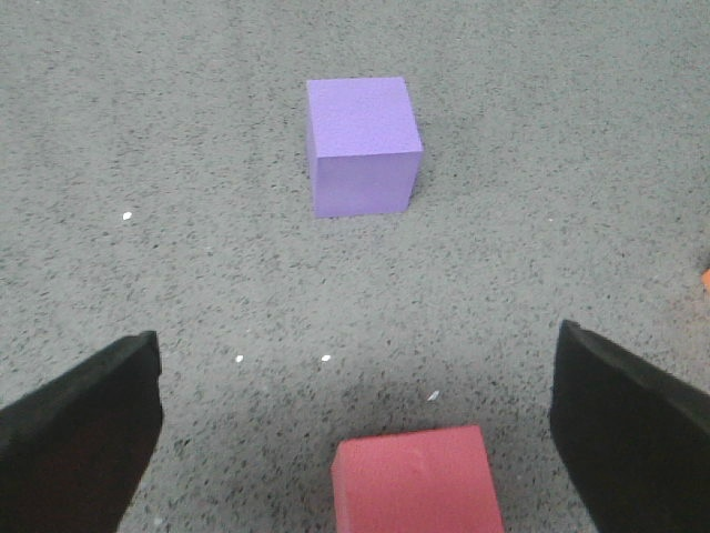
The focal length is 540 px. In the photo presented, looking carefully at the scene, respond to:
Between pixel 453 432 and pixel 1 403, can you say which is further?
pixel 1 403

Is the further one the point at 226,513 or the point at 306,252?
the point at 306,252

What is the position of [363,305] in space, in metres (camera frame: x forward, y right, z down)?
(0.320, 0.004, 0.038)

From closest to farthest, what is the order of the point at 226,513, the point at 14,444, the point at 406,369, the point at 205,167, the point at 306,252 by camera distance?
the point at 14,444 → the point at 226,513 → the point at 406,369 → the point at 306,252 → the point at 205,167

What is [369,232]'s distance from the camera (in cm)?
34.7

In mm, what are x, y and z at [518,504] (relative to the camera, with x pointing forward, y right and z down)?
(270, 80, 129)

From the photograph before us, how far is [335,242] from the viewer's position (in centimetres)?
34.1

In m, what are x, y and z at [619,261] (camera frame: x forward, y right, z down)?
(0.350, 0.169, 0.013)

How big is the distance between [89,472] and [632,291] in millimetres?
336

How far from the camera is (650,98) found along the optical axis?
433 millimetres

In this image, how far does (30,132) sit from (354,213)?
0.22 metres

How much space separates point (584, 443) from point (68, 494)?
78 millimetres

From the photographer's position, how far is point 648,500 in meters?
0.08

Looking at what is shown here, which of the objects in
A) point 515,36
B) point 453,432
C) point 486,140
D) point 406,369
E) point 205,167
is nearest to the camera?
point 453,432

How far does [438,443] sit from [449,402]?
2.83 inches

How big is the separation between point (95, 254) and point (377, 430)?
0.19 meters

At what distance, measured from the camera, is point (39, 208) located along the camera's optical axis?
337mm

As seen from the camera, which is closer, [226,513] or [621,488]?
[621,488]

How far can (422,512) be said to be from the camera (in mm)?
210

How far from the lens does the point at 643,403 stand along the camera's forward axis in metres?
0.08

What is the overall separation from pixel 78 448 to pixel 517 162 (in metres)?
0.36

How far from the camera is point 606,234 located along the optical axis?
1.183 feet

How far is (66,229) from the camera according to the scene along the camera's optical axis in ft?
1.08
